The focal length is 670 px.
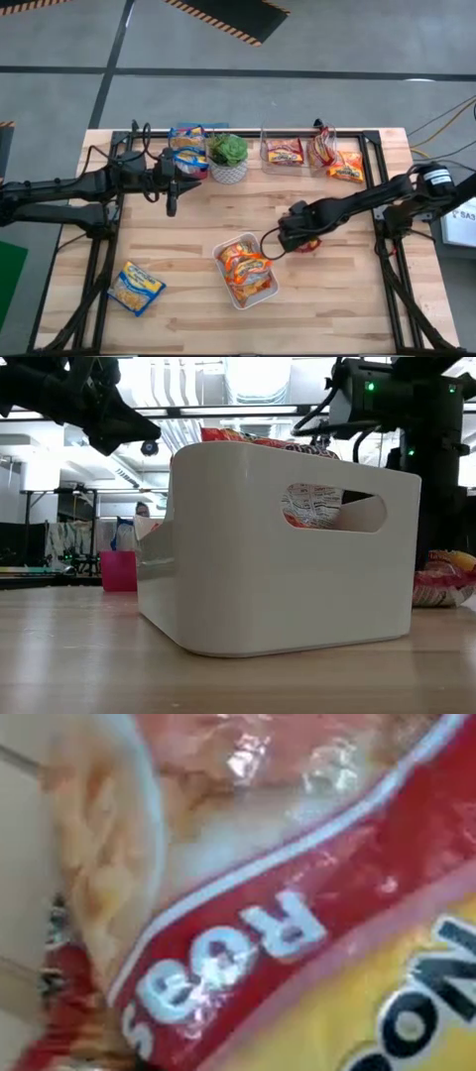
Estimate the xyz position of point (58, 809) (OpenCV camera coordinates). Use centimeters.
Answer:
(-2.5, -1.2, 9.5)

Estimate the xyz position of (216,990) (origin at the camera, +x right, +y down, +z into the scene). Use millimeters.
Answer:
(-2, 11, 72)

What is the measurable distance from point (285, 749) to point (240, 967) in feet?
0.084

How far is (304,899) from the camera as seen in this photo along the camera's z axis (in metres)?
0.072

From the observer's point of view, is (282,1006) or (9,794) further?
(9,794)

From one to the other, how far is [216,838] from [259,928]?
0.039 ft

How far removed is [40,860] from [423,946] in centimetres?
8.3

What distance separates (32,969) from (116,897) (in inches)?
2.19

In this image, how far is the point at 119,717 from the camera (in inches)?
3.43

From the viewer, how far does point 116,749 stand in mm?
86

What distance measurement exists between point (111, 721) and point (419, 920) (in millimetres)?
47

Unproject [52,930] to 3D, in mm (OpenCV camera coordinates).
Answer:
(-33, 7, 119)

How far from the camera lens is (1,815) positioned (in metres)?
0.126

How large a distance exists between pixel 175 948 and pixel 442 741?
3.8 cm

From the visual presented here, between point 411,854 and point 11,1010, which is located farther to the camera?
point 11,1010

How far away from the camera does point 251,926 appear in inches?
2.85

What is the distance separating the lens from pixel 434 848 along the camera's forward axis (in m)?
0.071

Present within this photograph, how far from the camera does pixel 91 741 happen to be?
9.0cm

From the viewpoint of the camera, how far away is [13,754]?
0.407ft

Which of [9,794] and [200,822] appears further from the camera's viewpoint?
[9,794]

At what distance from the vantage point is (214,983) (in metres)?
0.072
